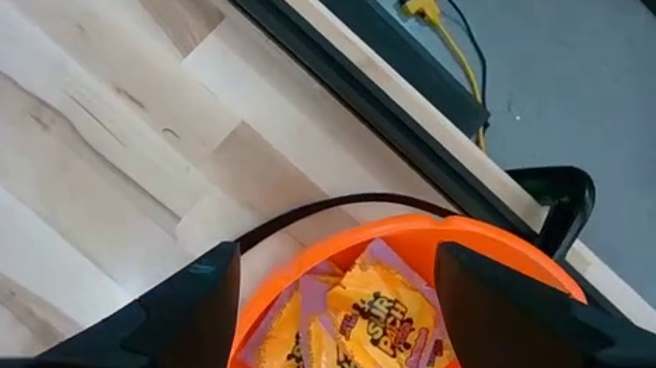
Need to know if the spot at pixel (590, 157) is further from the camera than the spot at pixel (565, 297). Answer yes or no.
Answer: Yes.
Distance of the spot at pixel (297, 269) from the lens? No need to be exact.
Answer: 18 cm.
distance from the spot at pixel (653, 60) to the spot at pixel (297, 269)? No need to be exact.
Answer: 158 cm.
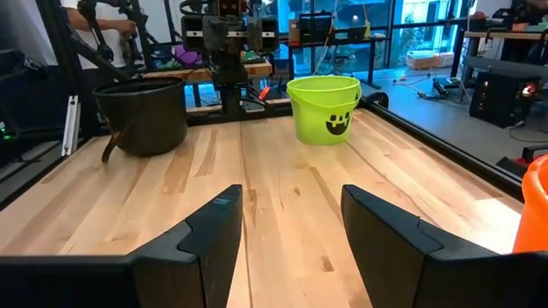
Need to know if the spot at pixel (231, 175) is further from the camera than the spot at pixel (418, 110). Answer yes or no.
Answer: No.
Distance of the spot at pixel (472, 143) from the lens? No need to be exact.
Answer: 244 cm.
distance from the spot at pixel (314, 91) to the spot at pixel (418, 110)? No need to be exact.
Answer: 328 cm.
